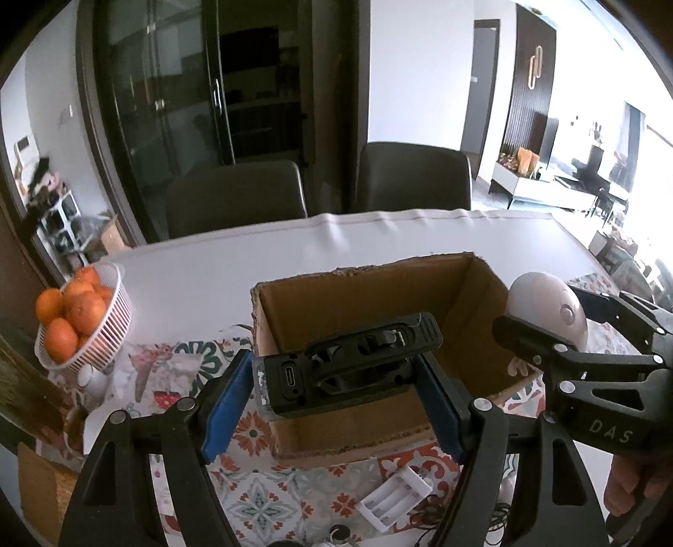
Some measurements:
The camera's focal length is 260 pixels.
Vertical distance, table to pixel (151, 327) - 0.0 centimetres
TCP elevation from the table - 19.3 centimetres
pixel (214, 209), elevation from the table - 3.2 centimetres
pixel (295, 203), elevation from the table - 1.8 centimetres
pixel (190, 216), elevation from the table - 2.4 centimetres
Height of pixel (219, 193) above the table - 6.4 centimetres
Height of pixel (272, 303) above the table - 14.1 centimetres
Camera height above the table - 31.2 centimetres
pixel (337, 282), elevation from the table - 15.2 centimetres
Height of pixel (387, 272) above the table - 15.2 centimetres
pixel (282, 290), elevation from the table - 15.4 centimetres
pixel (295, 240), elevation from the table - 0.0 centimetres
